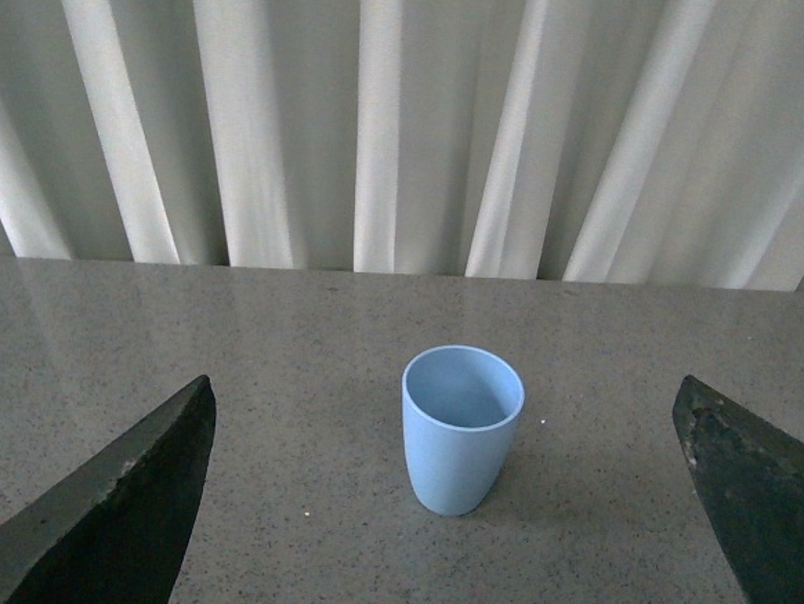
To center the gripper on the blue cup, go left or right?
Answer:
Right.
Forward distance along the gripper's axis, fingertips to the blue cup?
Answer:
23.2 cm.
